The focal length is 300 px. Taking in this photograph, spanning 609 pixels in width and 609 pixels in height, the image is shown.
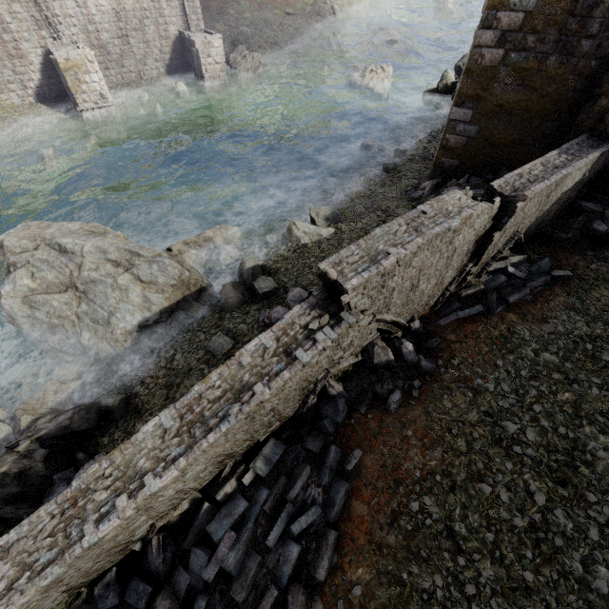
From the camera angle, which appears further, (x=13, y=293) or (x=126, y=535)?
(x=13, y=293)

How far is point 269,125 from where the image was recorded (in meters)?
22.4

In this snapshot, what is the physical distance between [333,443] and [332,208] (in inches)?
364

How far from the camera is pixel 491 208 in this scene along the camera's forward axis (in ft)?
21.8

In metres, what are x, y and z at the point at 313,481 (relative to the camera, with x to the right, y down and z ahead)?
(0.17, 3.34, 5.76)

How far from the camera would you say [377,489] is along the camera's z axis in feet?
18.8

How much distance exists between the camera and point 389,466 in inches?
235

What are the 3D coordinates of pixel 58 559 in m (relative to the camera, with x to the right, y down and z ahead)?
(-3.28, 3.41, 4.06)

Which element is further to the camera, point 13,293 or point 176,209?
point 176,209

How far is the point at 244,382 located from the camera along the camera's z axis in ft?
17.1

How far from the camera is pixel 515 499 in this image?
5.48 metres

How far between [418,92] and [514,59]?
18.1 m

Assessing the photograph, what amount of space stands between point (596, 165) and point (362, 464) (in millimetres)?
10287

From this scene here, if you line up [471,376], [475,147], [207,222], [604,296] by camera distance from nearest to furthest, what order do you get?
[471,376]
[604,296]
[475,147]
[207,222]

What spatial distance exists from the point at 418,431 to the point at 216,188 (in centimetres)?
1708

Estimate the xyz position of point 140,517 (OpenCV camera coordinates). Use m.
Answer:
(-2.54, 3.29, 4.71)

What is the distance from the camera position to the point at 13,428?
8.13 meters

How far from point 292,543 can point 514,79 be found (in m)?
13.9

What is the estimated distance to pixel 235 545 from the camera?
5.00m

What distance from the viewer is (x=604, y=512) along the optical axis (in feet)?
17.4

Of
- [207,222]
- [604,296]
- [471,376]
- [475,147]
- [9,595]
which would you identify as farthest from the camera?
[207,222]

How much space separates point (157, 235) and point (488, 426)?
15.8m

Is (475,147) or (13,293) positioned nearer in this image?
(13,293)
